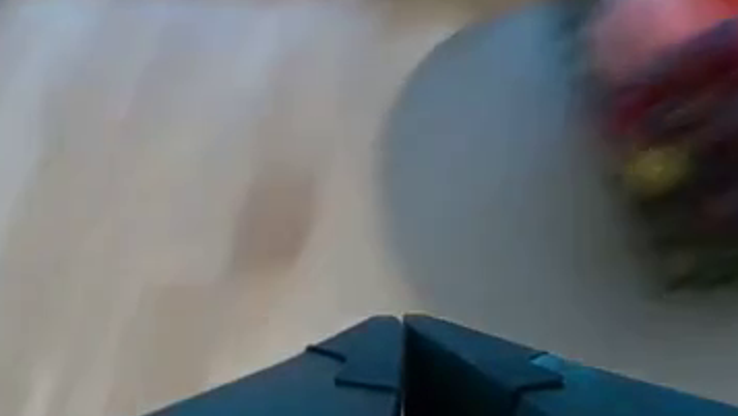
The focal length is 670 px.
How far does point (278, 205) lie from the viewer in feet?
1.40

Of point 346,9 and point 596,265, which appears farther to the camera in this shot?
point 346,9

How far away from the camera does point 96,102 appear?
18.84 inches

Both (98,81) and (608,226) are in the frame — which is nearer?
(608,226)

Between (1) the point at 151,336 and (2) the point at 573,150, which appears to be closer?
(1) the point at 151,336

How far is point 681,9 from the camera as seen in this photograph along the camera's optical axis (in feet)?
1.35

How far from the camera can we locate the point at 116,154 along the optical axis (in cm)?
45.0

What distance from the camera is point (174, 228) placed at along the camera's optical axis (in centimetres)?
41.5

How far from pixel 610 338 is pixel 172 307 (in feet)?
0.81

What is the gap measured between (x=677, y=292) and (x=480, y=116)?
0.17 m

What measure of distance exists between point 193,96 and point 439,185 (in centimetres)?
19.1

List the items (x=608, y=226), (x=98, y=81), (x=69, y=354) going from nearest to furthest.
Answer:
(x=69, y=354) → (x=608, y=226) → (x=98, y=81)

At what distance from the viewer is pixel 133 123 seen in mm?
466

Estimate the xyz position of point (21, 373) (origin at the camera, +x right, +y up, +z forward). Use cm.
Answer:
(-19.3, -9.2, 35.9)

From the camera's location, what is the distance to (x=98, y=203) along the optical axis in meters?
0.43

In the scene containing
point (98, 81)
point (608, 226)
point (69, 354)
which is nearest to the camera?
point (69, 354)

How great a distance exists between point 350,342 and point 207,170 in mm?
370

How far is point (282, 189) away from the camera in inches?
17.07

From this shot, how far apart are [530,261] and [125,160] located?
0.27 meters

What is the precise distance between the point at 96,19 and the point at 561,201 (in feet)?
1.26

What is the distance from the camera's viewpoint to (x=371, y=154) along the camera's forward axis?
450mm

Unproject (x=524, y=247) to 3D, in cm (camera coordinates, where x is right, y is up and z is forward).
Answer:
(9.3, -2.4, 40.6)

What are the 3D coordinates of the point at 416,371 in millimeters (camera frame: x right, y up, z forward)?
(7, -23, 94)
